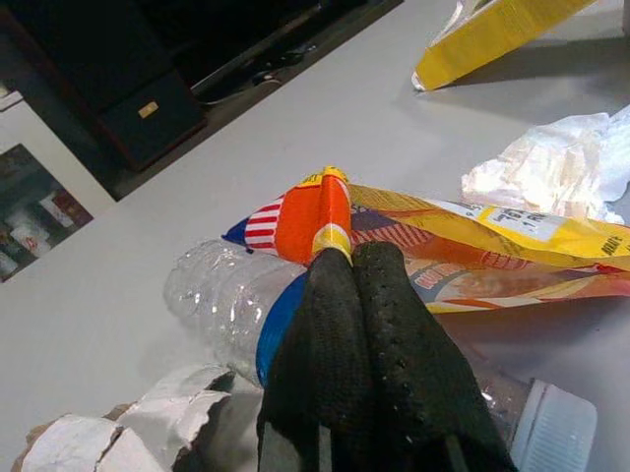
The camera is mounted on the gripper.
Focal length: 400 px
nearer item, the spot at pixel x=71, y=359 vs the spot at pixel x=564, y=145:
spot at pixel x=564, y=145
the spot at pixel x=345, y=205 z-depth (cm):
12
Euclidean the spot at pixel x=470, y=113–the spot at pixel x=564, y=145 (cm):
10
the spot at pixel x=470, y=113 distance from lens (cm):
28
